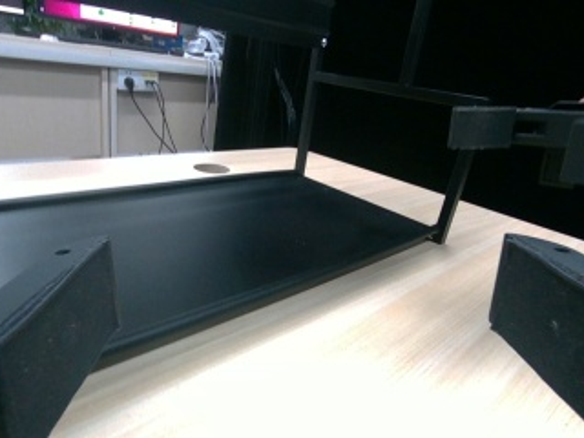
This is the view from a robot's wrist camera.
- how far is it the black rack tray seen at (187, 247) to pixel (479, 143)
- Between the black rack tray seen at (187, 247) and pixel (479, 143), the distance is 217 mm.
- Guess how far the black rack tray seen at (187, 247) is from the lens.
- Looking through the camera, the black rack tray seen at (187, 247) is about 306 mm away.
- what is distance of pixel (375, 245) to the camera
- The distance from the camera to pixel (375, 245) is 363 mm.
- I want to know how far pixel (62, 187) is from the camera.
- From the viewpoint of this photo, pixel (62, 187) is 410 mm away.
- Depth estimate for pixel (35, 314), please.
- Pixel (35, 314) lies at roughly 60 mm from the camera.
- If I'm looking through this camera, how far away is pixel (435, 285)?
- Looking through the camera, pixel (435, 285) is about 330 mm away.
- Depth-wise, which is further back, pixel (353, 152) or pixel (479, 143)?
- As for pixel (353, 152) and pixel (479, 143), the farther away is pixel (353, 152).
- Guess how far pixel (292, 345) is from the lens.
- In this image, the depth of pixel (292, 345) is roughly 230 mm.
